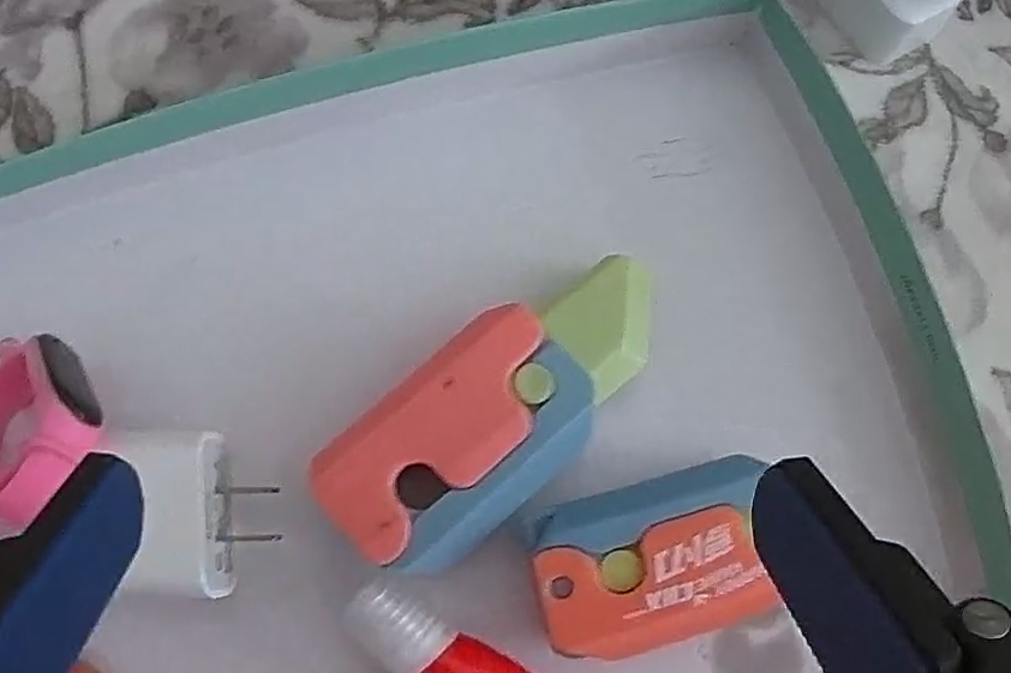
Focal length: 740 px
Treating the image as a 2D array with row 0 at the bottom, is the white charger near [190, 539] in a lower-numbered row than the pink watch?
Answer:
yes
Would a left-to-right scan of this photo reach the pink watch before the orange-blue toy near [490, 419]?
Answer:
yes
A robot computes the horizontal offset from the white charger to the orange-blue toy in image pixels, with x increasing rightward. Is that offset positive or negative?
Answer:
positive
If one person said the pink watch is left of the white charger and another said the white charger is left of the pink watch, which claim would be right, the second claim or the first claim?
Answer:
the first claim
